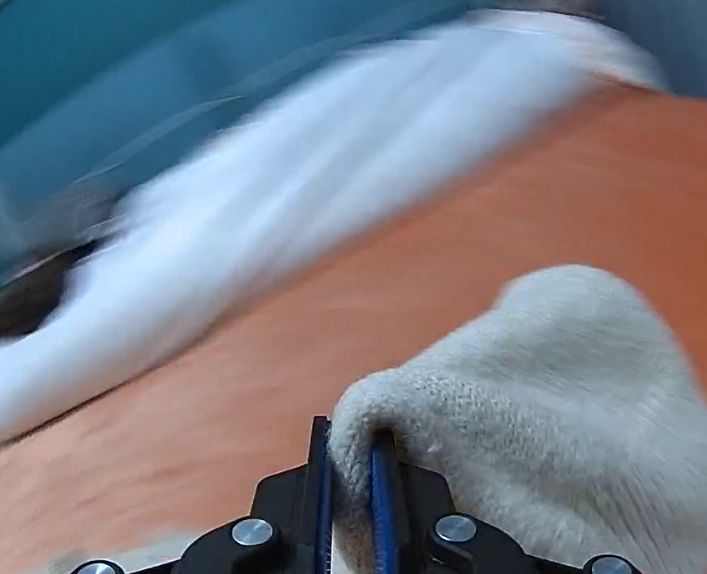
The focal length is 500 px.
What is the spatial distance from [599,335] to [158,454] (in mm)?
501

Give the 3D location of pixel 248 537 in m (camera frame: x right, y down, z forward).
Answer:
(-0.018, 0.043, 0.078)

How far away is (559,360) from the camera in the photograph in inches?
6.04

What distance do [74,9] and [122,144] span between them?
0.55 metres

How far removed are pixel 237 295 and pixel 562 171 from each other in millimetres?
526

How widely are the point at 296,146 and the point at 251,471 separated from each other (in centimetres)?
57.7

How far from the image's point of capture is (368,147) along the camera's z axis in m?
0.82

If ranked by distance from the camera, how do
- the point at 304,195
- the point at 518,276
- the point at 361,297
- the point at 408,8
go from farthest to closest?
the point at 408,8
the point at 304,195
the point at 361,297
the point at 518,276

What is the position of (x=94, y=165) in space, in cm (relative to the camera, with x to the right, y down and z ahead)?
(-81.9, -39.3, 142.6)

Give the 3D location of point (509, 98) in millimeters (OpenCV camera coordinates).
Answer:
(283, -345, 849)

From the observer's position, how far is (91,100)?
1.39m

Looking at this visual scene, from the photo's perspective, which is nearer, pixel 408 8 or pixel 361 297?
pixel 361 297

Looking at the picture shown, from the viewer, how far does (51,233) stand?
1155 millimetres

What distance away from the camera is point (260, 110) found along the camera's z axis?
1443 mm

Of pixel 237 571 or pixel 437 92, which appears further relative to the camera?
pixel 437 92

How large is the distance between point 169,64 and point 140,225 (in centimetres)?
62.1

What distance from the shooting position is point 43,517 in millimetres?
491

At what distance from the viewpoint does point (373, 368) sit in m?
0.49

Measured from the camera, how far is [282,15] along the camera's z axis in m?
1.38

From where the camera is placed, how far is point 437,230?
0.71m

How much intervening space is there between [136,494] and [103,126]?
1.32 metres

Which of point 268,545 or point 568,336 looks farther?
point 568,336

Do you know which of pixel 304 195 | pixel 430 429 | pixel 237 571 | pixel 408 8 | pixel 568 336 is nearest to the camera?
pixel 237 571
